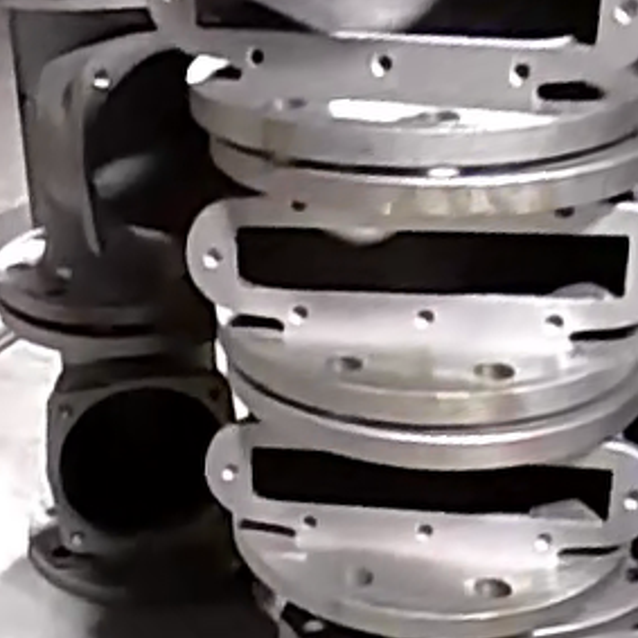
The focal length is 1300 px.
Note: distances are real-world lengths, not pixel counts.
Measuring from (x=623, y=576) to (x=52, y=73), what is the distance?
20.74 inches

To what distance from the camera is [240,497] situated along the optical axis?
0.678 meters

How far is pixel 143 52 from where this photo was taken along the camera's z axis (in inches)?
34.32

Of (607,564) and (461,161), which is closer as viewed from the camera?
(461,161)

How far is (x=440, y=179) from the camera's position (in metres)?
0.539

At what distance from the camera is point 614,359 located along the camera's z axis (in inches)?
24.06

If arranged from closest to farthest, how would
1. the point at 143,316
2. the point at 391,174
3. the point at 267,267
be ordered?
the point at 391,174
the point at 267,267
the point at 143,316

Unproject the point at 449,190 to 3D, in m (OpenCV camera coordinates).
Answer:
(0.052, -0.052, 0.539)

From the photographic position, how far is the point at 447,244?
0.599m

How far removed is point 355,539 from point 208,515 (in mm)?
353

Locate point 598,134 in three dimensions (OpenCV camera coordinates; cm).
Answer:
(11.5, -7.6, 55.6)

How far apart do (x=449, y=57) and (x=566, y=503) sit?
0.236m

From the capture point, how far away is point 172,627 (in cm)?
106.4

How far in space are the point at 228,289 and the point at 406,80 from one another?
133 millimetres

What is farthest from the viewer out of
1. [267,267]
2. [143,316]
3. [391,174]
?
[143,316]

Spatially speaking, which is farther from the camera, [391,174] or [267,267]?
[267,267]

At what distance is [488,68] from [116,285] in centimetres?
45.4

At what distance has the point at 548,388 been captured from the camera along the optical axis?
1.948 feet

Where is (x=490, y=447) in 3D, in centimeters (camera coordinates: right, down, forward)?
(7.8, 5.9, 59.8)

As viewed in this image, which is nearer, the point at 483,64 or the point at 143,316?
the point at 483,64

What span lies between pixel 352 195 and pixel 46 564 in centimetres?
64.0

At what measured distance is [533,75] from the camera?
0.555 m

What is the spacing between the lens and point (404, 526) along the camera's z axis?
26.31 inches
